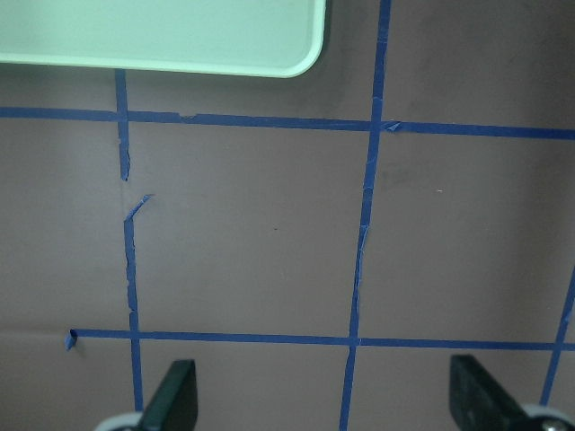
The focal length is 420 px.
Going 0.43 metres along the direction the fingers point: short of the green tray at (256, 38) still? Nope
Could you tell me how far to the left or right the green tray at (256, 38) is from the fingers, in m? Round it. Left by 0.04 metres
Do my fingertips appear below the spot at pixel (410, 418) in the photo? Nope
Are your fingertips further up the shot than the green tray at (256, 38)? Nope
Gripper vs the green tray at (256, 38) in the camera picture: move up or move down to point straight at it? Up
